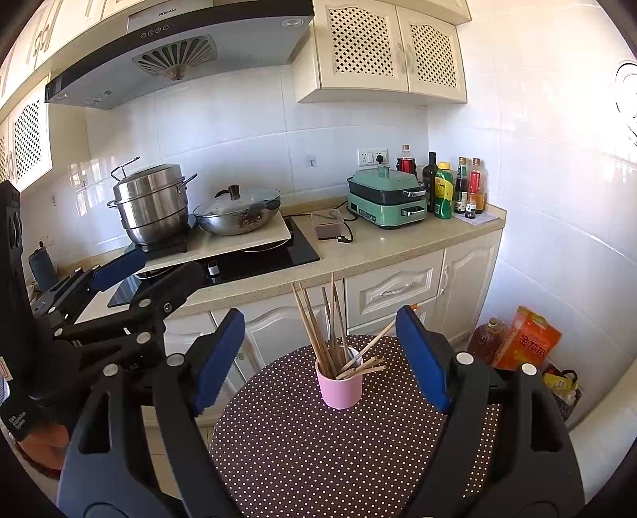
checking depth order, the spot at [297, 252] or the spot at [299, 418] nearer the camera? The spot at [299, 418]
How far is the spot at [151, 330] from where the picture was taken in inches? About 3.3 inches
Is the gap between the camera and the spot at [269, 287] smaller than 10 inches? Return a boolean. False
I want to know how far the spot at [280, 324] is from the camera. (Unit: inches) About 28.6 inches
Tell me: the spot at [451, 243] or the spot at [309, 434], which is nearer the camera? The spot at [309, 434]
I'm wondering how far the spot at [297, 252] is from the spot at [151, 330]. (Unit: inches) About 28.3 inches
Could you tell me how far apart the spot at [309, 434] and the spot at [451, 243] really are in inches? About 30.4 inches
